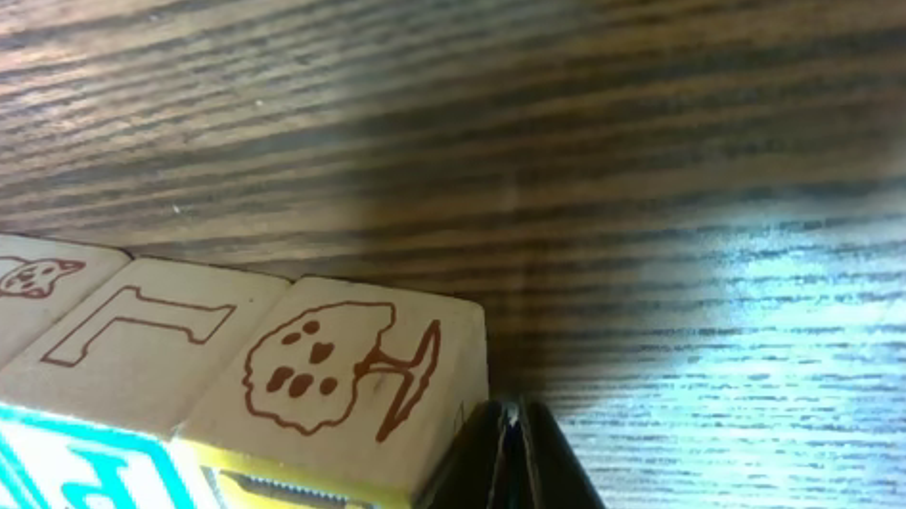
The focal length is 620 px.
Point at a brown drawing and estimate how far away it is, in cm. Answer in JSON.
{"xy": [320, 353], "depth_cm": 8.2}
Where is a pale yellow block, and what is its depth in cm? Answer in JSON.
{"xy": [317, 433], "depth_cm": 7.2}
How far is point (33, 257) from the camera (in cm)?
10.1
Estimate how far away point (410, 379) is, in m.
0.078
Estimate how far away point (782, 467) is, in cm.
9.3
